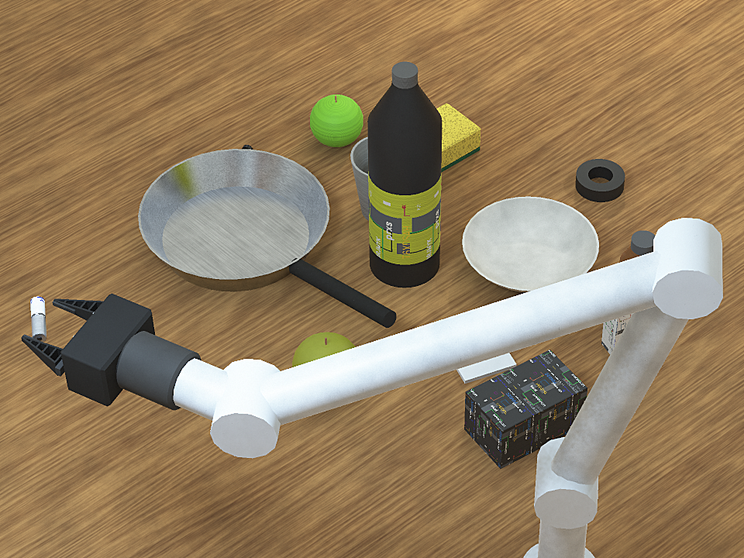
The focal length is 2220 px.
What distance is the surface at x=269, y=533 from the camera at? Give it in metres. Maybe 2.5 m.
Give the depth of the surface at x=549, y=321 relative to the camera. Give it in metres. Close to 2.1 m.
What is the distance between the camera and the box seen at x=523, y=408? Give it in metres. Estimated at 2.5 m.
